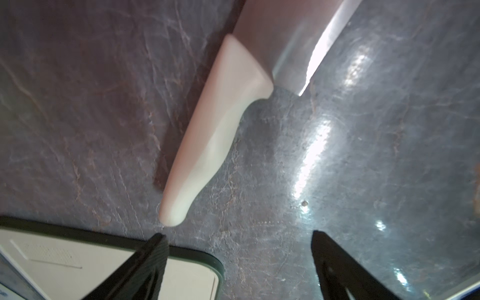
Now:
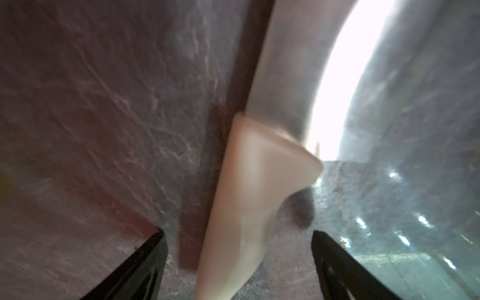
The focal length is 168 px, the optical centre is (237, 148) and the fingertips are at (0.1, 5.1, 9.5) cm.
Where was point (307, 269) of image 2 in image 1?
[274, 227]
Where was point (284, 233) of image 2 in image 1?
[262, 178]
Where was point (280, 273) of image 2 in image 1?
[252, 225]
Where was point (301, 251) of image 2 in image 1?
[273, 203]
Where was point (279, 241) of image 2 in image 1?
[257, 185]
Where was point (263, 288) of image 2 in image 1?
[235, 240]
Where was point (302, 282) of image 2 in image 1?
[268, 243]
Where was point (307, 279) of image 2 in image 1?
[272, 239]
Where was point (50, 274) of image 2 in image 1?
[74, 173]
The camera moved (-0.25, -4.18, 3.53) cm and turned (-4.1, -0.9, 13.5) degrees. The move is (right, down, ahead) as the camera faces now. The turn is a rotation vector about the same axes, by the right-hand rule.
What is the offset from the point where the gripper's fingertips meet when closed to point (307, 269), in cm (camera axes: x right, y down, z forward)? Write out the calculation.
In image 1: (274, 227)
Lens distortion: small
Corrected for the turn = (274, 227) rotated by (4.1, 0.9, -13.5) degrees = (291, 202)
Disparity in y = 202 − 269 = -67 px
Pixels from centre = 202 − 148 = 54 px
Depth = (focal length × move down − pixels from centre × move ahead) ÷ disparity = (168 × (-4.18) − 54 × 3.53) ÷ (-67) = (-702.24 − 190.62) ÷ (-67) = -892.86 ÷ (-67) = 13.3 cm
Right of the camera ≈ 5.6 cm
Down from the camera ≈ 9.0 cm
From the fingertips = (right, down, depth) − fingertips = (5.6, 9.0, 13.3) − (0.1, 5.1, 9.5) = (5.5, 3.9, 3.8) cm
Between the fingers? no
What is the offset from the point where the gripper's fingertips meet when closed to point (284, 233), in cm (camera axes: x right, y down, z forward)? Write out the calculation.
In image 1: (262, 178)
Lens distortion: small
Corrected for the turn = (262, 178) rotated by (4.1, 0.9, -13.5) degrees = (269, 159)
Disparity in y = 159 − 233 = -74 px
Pixels from centre = 159 − 148 = 11 px
Depth = (focal length × move down − pixels from centre × move ahead) ÷ disparity = (168 × (-4.18) − 11 × 3.53) ÷ (-74) = (-702.24 − 38.83) ÷ (-74) = -741.07 ÷ (-74) = 10.0 cm
Right of the camera ≈ 2.8 cm
Down from the camera ≈ 4.7 cm
From the fingertips = (right, down, depth) − fingertips = (2.8, 4.7, 10.0) − (0.1, 5.1, 9.5) = (2.7, -0.4, 0.5) cm
Between the fingers? maybe
